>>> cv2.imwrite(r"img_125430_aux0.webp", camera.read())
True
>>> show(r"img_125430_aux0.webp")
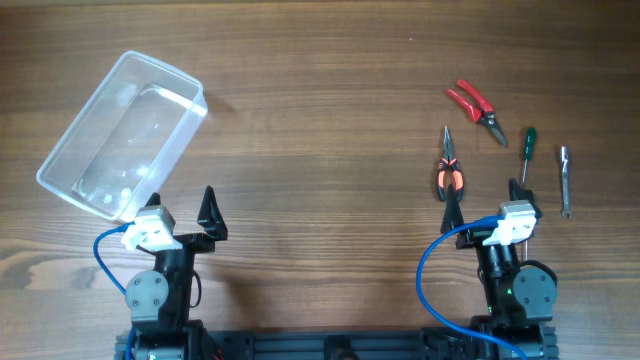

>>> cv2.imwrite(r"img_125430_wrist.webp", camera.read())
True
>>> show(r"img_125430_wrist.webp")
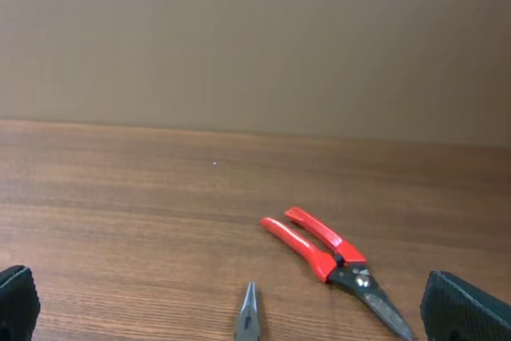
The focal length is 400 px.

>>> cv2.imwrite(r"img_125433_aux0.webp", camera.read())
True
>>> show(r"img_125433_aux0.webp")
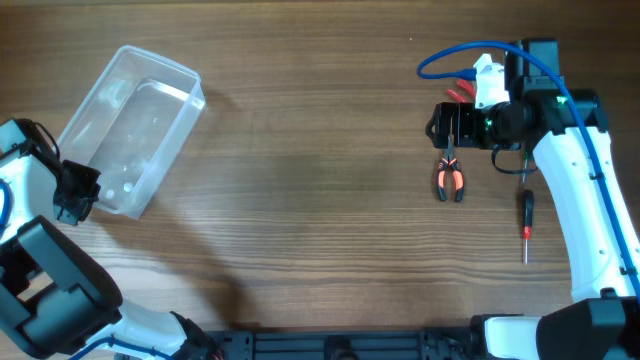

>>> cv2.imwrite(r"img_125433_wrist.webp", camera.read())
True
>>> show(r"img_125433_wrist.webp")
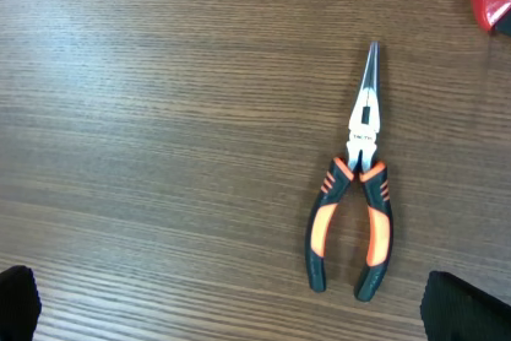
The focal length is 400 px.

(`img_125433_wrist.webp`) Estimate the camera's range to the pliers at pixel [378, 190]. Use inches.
9.7 in.
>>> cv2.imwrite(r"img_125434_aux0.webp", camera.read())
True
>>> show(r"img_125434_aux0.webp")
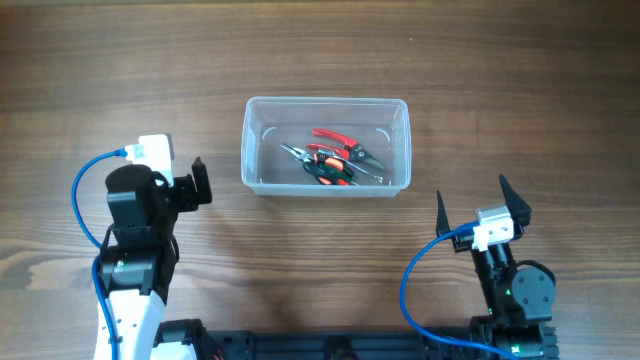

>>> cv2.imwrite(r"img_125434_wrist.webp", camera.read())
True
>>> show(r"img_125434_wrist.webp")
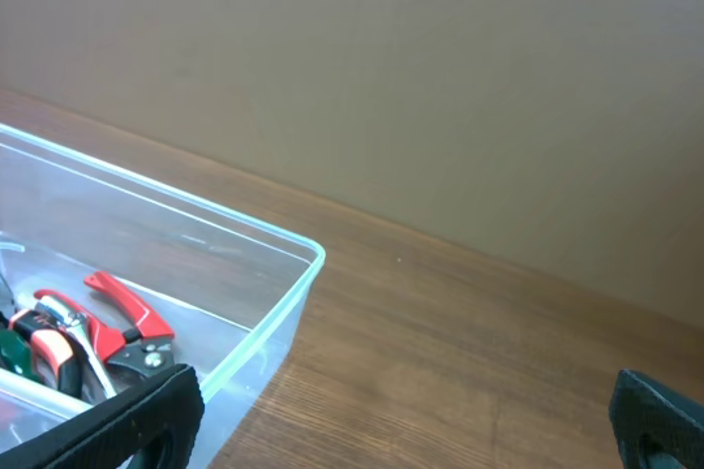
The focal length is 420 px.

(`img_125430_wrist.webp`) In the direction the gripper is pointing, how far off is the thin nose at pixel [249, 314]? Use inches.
5.9 in.
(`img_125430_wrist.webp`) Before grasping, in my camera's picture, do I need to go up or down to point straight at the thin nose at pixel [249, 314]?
Down.
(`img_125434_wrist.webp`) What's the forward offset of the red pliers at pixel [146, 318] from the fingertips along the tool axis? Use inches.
7.4 in.
